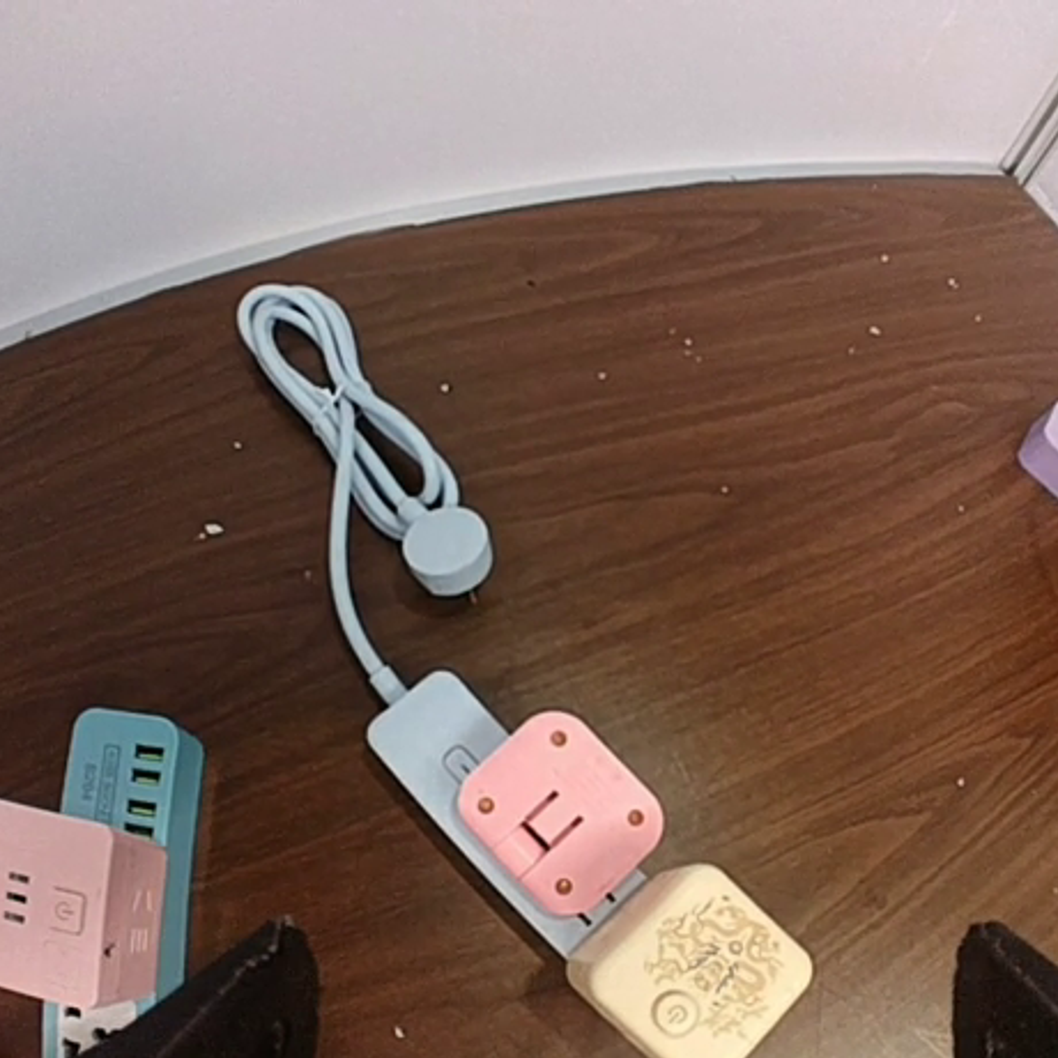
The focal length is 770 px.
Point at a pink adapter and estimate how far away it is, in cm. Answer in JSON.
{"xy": [557, 810], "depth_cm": 26.5}
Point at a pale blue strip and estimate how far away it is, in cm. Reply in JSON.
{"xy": [419, 737], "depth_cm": 28.5}
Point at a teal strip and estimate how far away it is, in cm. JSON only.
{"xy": [120, 794], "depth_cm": 24.4}
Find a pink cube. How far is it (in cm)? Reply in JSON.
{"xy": [54, 893], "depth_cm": 17.6}
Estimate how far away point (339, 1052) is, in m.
0.249
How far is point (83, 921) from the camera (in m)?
0.176
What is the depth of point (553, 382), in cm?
40.4
